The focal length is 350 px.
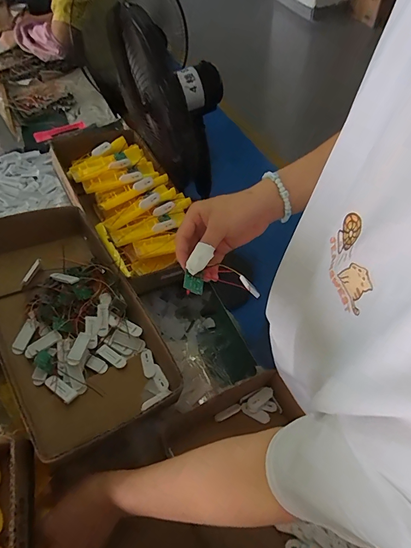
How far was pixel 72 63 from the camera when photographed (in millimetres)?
1406

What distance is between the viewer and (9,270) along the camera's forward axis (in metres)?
0.639

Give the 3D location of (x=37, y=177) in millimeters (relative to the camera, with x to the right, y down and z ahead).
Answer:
(-451, -260, 944)

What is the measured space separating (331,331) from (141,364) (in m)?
0.388

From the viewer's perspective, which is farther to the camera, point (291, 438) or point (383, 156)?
point (291, 438)

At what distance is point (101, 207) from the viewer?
28.89 inches

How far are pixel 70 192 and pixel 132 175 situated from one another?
13.9 centimetres

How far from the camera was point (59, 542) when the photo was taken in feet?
1.398

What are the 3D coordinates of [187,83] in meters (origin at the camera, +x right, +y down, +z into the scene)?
(-0.043, -0.463, 0.851)

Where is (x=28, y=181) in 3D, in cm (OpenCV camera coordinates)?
(-47.4, -24.8, 93.6)

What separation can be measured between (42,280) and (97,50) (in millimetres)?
1189

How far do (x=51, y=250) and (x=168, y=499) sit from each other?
495 mm

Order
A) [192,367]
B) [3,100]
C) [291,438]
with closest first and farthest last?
[291,438] → [192,367] → [3,100]

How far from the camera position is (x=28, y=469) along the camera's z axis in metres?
0.441

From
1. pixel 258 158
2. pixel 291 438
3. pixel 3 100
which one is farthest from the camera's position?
pixel 258 158

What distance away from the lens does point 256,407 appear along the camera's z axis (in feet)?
1.937

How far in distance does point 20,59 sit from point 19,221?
1109 millimetres

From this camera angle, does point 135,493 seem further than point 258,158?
No

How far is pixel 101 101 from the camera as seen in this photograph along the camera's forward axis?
4.082ft

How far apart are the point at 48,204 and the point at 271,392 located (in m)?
0.708

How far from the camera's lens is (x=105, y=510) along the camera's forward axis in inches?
17.47

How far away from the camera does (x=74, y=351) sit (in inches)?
22.12

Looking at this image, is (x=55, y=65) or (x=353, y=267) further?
(x=55, y=65)
